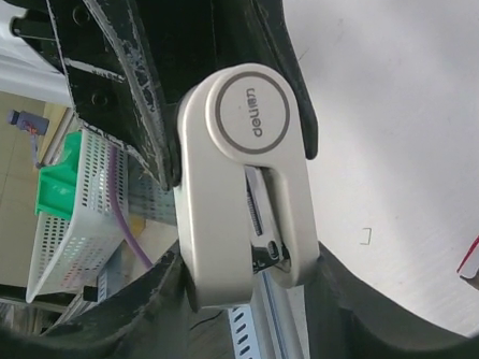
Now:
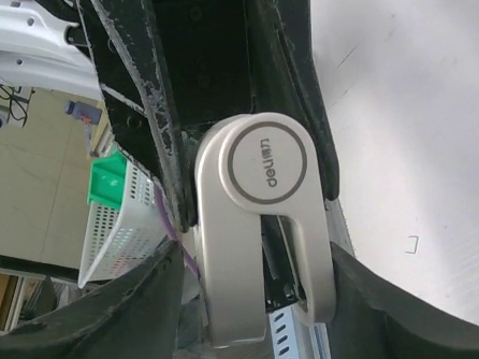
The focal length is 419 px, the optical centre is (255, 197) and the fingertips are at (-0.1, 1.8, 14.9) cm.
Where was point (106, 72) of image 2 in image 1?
[71, 46]
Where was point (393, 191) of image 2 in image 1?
[347, 186]
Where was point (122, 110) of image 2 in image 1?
[88, 85]
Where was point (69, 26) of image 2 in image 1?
[14, 17]
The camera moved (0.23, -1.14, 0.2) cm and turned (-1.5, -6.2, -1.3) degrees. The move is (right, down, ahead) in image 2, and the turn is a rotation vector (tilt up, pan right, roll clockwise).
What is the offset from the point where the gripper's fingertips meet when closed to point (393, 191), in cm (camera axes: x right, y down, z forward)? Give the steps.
Match in image 1: (347, 186)
Lens distortion: small
With the camera's turn undone = (347, 186) rotated by (1.5, 6.2, 1.3) degrees = (396, 177)
Disparity in y = 177 - 191 = -14 px
Pixels from centre = 177 - 197 = -20 px
Depth = (focal length * move down - pixels from centre * move ahead) / disparity = (419 * (-1.14) - (-20) * 0.2) / (-14) = (-477.66 - (-4)) / (-14) = -473.66 / (-14) = 33.8 cm
Right of the camera = (x - centre x) * depth / focal length = (393 - 255) * 33.8 / 419 = 11.1 cm
Down from the camera = (y - centre y) * depth / focal length = (191 - 197) * 33.8 / 419 = -0.5 cm
From the fingertips = (right, down, depth) - fingertips = (11.1, -0.5, 33.8) - (-0.1, 1.8, 14.9) = (11.2, -2.3, 18.9) cm
Between the fingers? no
